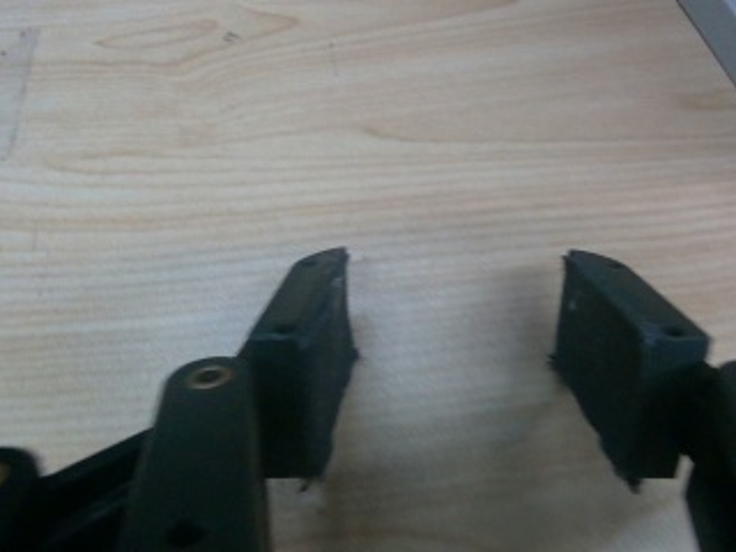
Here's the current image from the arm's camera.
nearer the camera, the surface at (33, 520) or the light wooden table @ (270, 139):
surface at (33, 520)
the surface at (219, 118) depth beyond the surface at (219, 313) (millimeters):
28
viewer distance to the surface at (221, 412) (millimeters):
62
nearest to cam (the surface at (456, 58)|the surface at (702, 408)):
surface at (702, 408)
